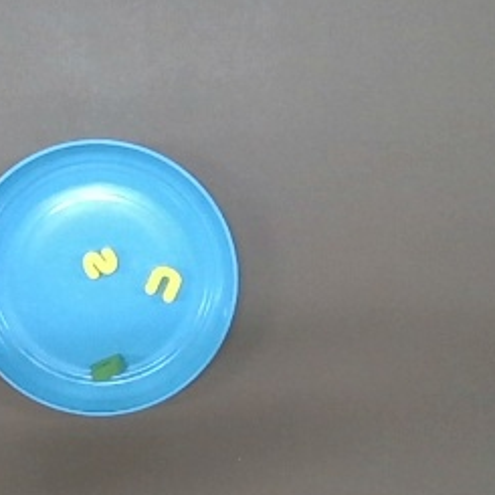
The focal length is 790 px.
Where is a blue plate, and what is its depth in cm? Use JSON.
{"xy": [63, 318], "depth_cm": 57.5}
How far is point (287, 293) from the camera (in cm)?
58.3
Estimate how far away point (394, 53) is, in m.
0.558
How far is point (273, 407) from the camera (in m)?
0.597
